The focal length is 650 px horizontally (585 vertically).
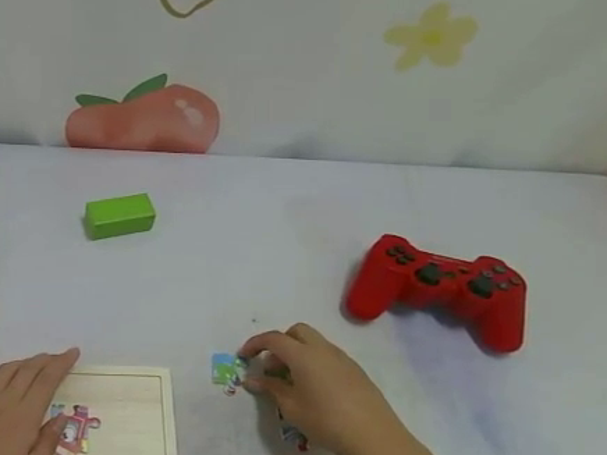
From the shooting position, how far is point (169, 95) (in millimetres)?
617

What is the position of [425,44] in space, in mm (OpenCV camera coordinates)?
(99, -179, 657)

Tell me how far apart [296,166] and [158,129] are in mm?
173

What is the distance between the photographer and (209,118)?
2.153ft

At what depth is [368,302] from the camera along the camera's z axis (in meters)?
0.635

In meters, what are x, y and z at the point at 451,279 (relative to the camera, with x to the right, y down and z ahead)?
(0.122, 0.052, 0.641)

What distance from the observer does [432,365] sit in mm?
637

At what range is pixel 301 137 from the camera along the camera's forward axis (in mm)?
735

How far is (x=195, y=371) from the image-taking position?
21.56 inches

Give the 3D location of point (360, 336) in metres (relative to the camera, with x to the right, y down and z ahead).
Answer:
(0.049, 0.109, 0.629)

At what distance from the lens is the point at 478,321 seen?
0.651 m

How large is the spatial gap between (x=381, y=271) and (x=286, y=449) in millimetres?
197

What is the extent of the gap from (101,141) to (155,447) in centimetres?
34.3

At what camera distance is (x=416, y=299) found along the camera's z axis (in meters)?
0.643

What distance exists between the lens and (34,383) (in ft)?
1.485

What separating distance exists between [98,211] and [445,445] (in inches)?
14.49
